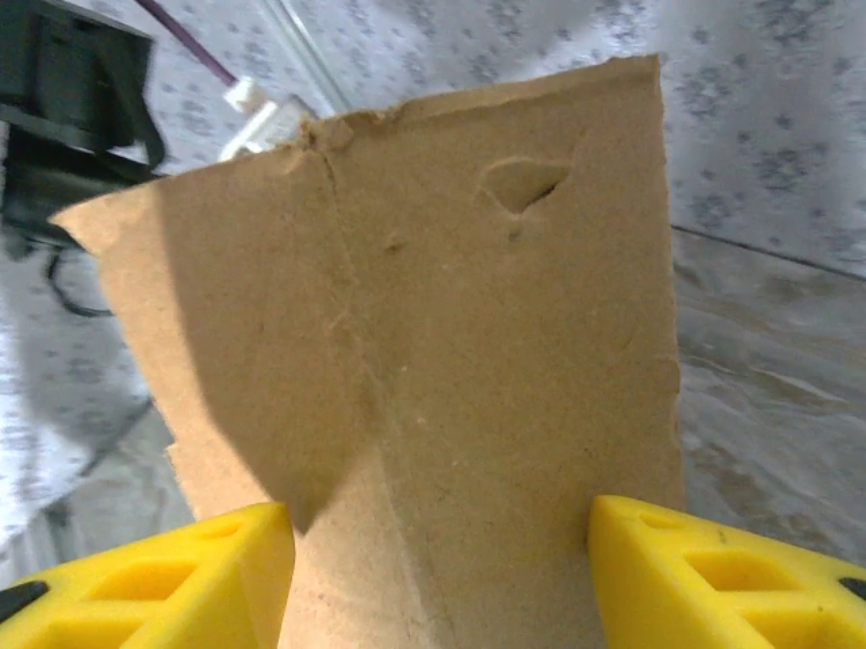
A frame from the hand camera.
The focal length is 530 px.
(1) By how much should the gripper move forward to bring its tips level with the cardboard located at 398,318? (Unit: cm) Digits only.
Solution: 1.0
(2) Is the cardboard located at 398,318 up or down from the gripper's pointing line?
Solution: up
